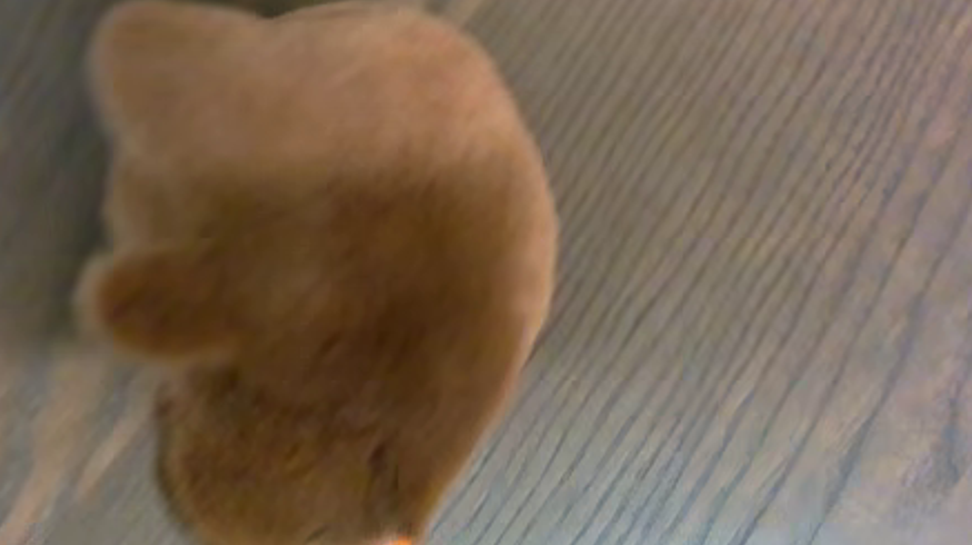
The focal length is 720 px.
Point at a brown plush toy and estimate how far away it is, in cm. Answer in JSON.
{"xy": [321, 274], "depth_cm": 12.2}
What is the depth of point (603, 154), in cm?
19.7
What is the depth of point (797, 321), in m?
0.194
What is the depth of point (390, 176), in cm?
12.0
